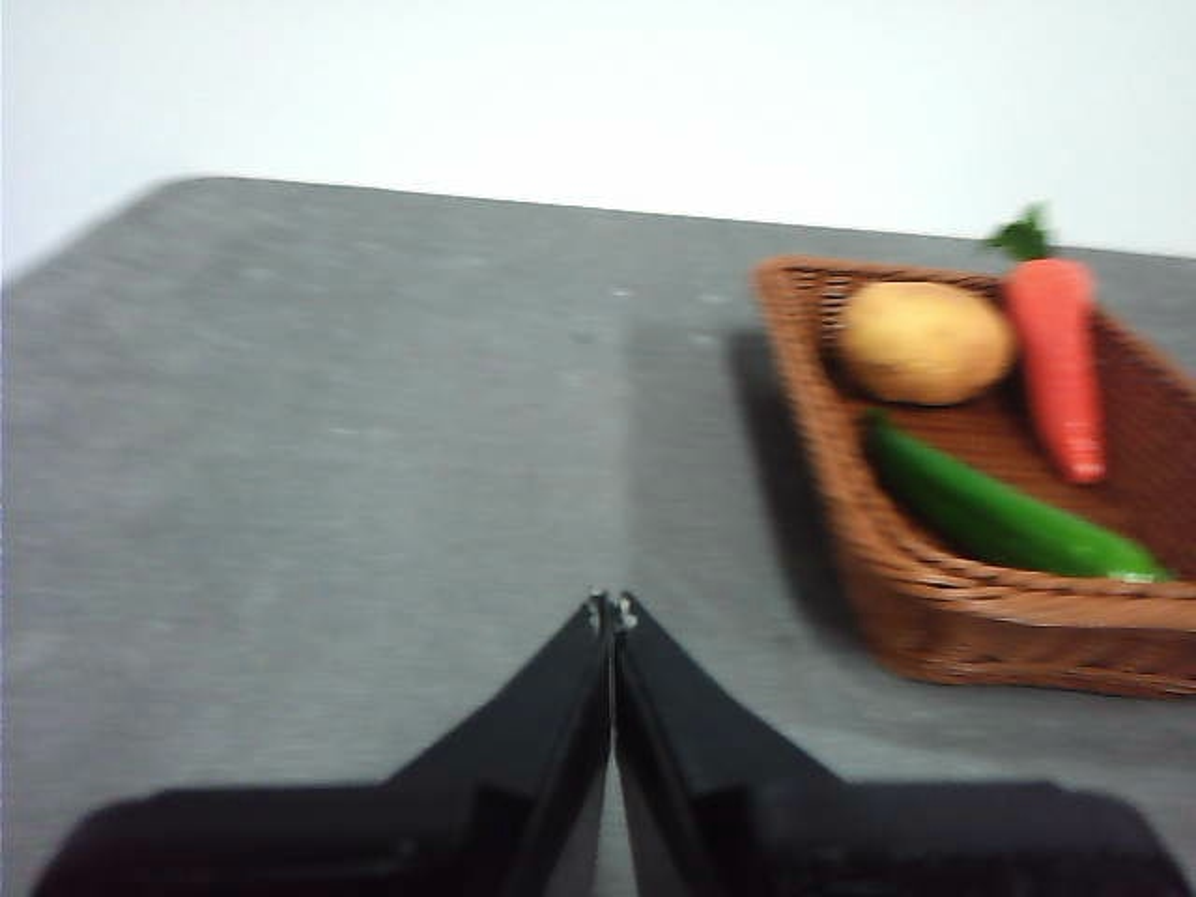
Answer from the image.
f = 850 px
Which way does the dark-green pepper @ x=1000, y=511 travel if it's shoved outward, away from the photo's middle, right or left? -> right
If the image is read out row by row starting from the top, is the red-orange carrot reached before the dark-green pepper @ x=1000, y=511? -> yes
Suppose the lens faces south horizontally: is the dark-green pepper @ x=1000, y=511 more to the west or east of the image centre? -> west
